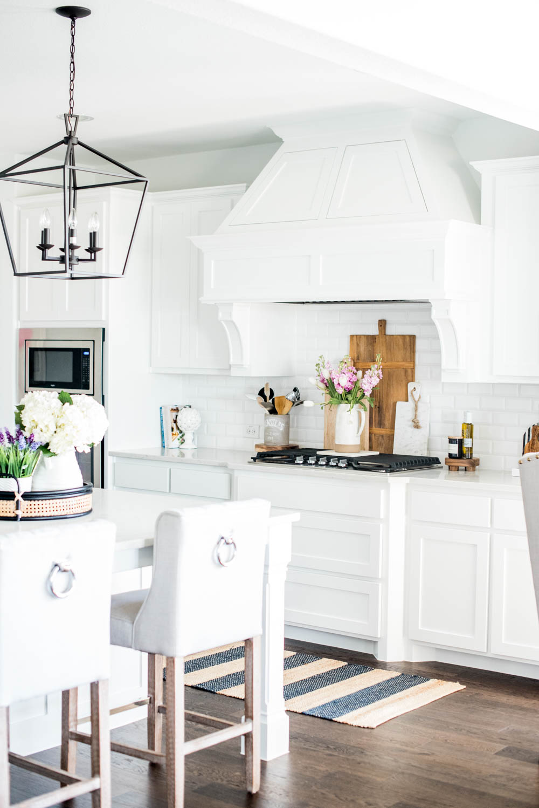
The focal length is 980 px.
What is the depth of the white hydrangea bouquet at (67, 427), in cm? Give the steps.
Endpoints: (15, 422), (108, 422)
Real size ≈ 30.4 cm
Apparent size = 108 - 15 = 93 px
Distance from the camera = focal length × real size / apparent size = 980 × 30.4 / 93 = 320.3 cm
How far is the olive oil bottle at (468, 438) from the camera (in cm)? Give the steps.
Endpoints: (467, 412), (467, 459)
Real size ≈ 24.0 cm
Apparent size = 459 - 412 = 47 px
Distance from the camera = focal length × real size / apparent size = 980 × 24.0 / 47 = 500.4 cm
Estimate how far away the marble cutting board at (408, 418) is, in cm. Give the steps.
Endpoints: (414, 381), (410, 455)
Real size ≈ 39.5 cm
Apparent size = √((414 - 410)² + (455 - 381)²) = 74 px
Distance from the camera = focal length × real size / apparent size = 980 × 39.5 / 74 = 523.1 cm
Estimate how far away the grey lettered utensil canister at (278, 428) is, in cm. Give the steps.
Endpoints: (276, 414), (276, 446)
Real size ≈ 18.1 cm
Apparent size = 446 - 414 = 32 px
Distance from the camera = focal length × real size / apparent size = 980 × 18.1 / 32 = 554.3 cm
